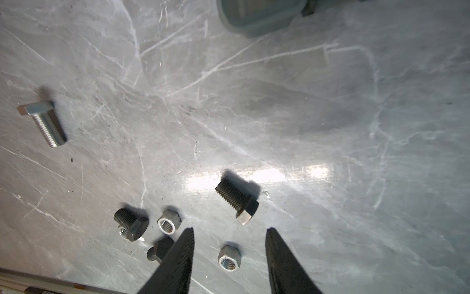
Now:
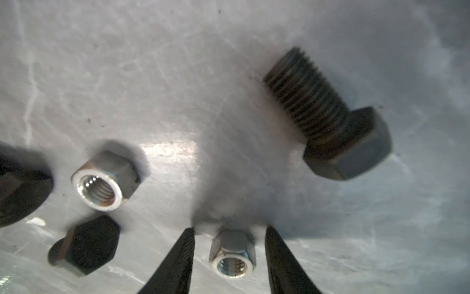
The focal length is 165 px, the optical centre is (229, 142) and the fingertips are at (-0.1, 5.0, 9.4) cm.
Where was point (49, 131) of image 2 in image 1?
[149, 202]
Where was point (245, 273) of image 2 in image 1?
[235, 269]
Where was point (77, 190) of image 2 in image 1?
[159, 226]
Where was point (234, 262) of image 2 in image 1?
[228, 261]
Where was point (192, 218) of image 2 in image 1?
[205, 238]
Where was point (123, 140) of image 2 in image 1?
[174, 205]
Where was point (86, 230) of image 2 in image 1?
[163, 243]
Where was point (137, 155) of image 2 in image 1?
[179, 210]
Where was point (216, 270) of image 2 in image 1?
[220, 266]
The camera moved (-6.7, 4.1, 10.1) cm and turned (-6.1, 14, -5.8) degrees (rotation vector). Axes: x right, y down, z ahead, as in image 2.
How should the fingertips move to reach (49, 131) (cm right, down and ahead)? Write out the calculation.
Same point in image 1: (149, 202)
Lens distortion: small, but non-square pixels can throw off triangulation
Depth by eye ≈ 7.9 cm
Right of the camera = (x - centre x) × depth / focal length = (49 - 229) × 7.9 / 165 = -8.6 cm
Down from the camera = (y - centre y) × depth / focal length = (131 - 142) × 7.9 / 165 = -0.5 cm
From the fingertips = (right, down, depth) - fingertips = (-8.6, -0.5, 7.9) - (-0.1, 5.0, 9.4) = (-8.5, -5.5, -1.5) cm
Would closing now pinch that exact spot? no
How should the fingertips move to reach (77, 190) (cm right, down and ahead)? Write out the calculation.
Same point in image 1: (159, 226)
Lens distortion: small
With the camera's turn undone = (159, 226) rotated by (6.1, -14, 5.8) degrees = (101, 206)
Shift in x = 101 - 77 = 24 px
Pixels from centre = 101 - 229 = -128 px
Depth = (focal length × move right - pixels from centre × move ahead) / shift = (165 × (-6.7) - (-128) × 10.1) / 24 = (-1105.5 - (-1292.8)) / 24 = 187.3 / 24 = 7.8 cm
Right of the camera ≈ -7.2 cm
Down from the camera ≈ 2.1 cm
From the fingertips = (right, down, depth) - fingertips = (-7.2, 2.1, 7.8) - (-0.1, 5.0, 9.4) = (-7.1, -2.9, -1.6) cm
Would closing now pinch that exact spot? no
